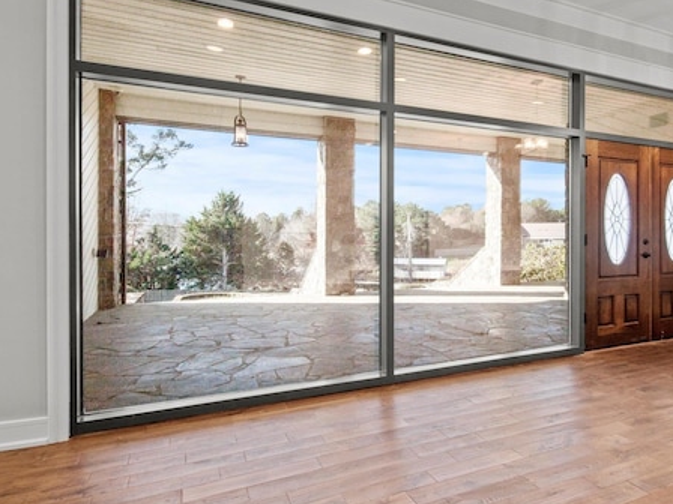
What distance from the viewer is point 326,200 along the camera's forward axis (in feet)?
12.3

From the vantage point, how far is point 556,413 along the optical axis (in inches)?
119

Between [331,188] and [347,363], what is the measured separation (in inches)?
55.1

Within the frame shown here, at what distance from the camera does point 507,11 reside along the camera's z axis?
3950 mm

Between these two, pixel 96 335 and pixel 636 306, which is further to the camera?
pixel 636 306

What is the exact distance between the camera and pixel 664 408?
3008mm

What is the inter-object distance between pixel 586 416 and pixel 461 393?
869 millimetres

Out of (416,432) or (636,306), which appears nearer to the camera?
(416,432)

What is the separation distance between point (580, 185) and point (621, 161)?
0.73m

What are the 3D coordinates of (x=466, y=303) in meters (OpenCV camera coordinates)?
(1.25, 0.49, 4.41)

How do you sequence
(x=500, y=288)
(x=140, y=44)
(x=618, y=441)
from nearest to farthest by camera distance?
(x=618, y=441) → (x=140, y=44) → (x=500, y=288)

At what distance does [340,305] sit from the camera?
386 centimetres

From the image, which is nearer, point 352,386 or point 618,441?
point 618,441

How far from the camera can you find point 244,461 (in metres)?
2.59

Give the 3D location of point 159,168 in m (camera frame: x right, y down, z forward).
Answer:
(-1.16, -0.57, 3.29)

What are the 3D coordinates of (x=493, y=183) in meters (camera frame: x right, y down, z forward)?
(1.52, -0.66, 4.36)

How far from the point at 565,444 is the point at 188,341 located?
8.35ft

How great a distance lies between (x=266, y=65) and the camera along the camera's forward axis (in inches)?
132

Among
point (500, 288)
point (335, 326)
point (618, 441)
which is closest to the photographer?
point (618, 441)

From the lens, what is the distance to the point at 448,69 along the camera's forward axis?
3943mm

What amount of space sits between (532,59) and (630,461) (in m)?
3.37

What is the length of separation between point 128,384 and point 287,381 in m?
1.04

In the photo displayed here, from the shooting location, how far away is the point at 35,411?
2.94 metres
